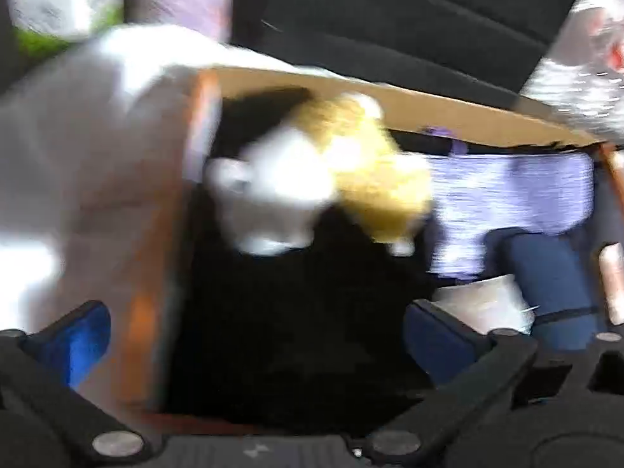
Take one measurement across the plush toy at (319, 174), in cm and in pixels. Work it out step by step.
Physical size: about 13.6 cm
Opposite edges: (205, 174), (429, 174)
Size in pixels = 429 - 205 = 224 px
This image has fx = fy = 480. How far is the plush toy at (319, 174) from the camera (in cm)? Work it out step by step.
Depth = focal length * physical size / size in pixels = 480 * 13.6 / 224 = 29.1 cm
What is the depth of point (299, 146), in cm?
27.0
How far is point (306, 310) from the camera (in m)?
0.263
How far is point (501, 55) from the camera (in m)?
0.367
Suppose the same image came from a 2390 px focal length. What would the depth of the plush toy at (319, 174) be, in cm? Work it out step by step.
Depth = focal length * physical size / size in pixels = 2390 * 13.6 / 224 = 145.1 cm
